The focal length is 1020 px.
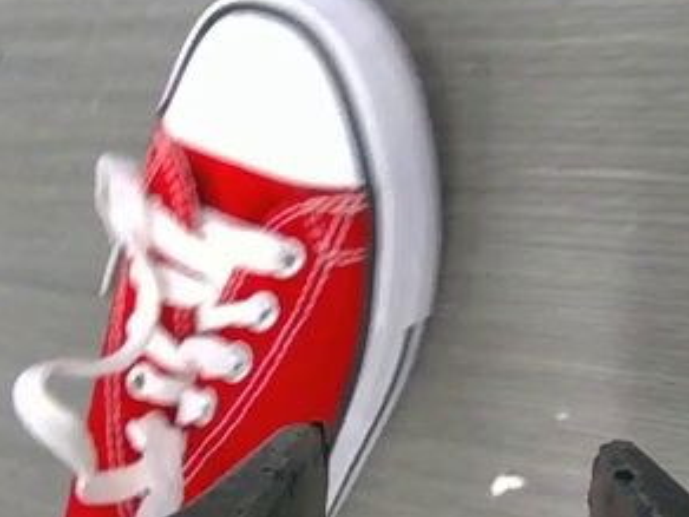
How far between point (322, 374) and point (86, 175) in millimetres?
140

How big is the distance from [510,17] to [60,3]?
0.559 ft

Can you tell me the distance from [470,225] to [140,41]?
0.137 metres

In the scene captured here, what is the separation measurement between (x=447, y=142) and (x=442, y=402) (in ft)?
0.250

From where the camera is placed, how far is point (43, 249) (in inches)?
15.13

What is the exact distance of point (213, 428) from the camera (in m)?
0.286

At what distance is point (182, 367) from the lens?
29.2cm

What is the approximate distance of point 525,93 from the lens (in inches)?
11.28

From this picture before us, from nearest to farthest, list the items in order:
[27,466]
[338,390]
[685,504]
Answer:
1. [685,504]
2. [338,390]
3. [27,466]

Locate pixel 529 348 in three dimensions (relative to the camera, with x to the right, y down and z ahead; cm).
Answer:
(5.3, 2.6, 28.6)

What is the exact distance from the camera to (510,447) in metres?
0.289

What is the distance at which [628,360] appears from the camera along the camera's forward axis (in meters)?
0.271

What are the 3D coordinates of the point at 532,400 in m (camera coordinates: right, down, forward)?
(0.054, 0.040, 0.285)

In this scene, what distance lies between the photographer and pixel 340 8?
10.76 inches

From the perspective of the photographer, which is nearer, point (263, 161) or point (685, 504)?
point (685, 504)

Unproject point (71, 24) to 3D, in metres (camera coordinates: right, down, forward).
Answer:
(-0.092, -0.080, 0.375)

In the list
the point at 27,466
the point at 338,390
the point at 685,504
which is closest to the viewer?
the point at 685,504

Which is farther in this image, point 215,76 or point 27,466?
point 27,466

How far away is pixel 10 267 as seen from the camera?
0.393 m

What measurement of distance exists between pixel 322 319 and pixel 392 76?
0.066 m

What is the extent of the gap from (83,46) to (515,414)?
0.654 ft

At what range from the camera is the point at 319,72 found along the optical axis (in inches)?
10.67

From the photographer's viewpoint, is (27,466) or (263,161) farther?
(27,466)
